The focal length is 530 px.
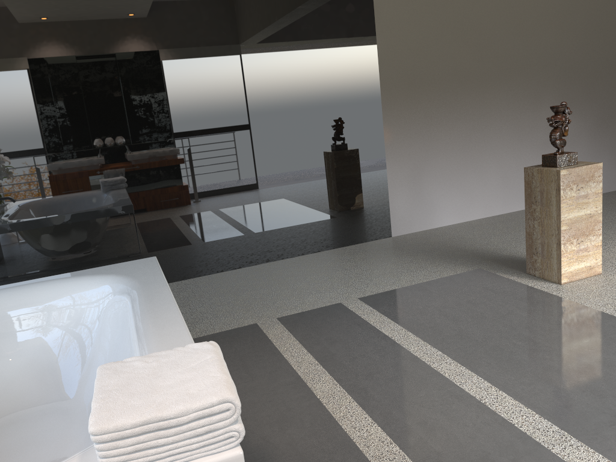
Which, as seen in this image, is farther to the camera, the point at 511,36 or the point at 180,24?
the point at 511,36

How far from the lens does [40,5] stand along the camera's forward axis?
355 centimetres

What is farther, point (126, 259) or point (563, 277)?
point (126, 259)

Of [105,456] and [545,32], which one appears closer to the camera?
[105,456]

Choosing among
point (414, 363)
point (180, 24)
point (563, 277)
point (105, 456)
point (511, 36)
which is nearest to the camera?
point (105, 456)

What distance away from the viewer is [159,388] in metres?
1.17

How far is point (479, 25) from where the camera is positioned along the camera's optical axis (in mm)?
4780

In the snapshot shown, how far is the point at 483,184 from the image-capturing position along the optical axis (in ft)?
16.6

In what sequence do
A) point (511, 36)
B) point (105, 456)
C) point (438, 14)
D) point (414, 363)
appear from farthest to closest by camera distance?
point (511, 36) → point (438, 14) → point (414, 363) → point (105, 456)

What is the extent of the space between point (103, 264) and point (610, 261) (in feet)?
11.6

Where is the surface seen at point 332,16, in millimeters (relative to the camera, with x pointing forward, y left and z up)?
(4280, -200, 1678)

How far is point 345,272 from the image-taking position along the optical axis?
12.9ft

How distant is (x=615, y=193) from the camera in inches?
219

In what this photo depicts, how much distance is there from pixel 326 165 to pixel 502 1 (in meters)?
2.24

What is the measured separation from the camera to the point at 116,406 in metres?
1.11

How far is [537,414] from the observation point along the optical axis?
6.50ft

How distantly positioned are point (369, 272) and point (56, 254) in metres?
2.26

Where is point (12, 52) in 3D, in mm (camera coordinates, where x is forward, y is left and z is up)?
(3537, 1960, 1147)

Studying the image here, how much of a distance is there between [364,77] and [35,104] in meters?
2.51

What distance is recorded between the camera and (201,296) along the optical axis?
147 inches

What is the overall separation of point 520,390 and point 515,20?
3.90 m

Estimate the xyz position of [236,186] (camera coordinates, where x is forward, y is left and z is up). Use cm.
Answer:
(422, 57, 31)

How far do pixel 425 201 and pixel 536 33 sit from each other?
1926mm
